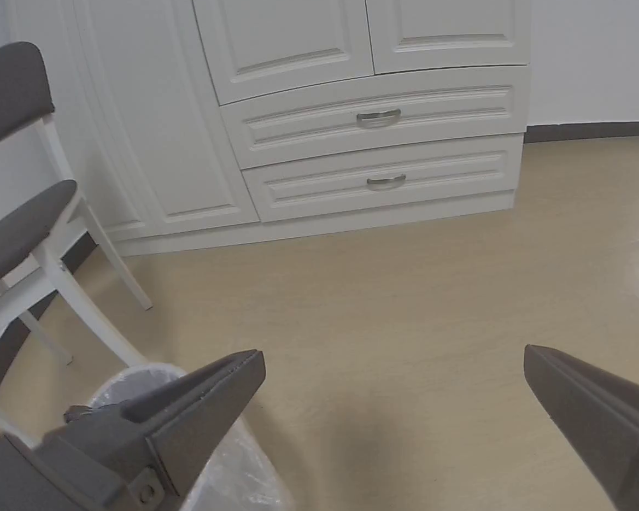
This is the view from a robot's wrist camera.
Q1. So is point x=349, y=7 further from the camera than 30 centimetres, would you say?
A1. yes

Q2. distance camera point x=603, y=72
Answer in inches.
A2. 28.6 inches

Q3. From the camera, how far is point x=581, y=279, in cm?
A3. 49.5 centimetres

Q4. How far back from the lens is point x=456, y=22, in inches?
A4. 17.6 inches

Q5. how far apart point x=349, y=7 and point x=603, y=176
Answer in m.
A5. 1.137 metres

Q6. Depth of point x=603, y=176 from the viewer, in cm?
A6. 73.4 centimetres

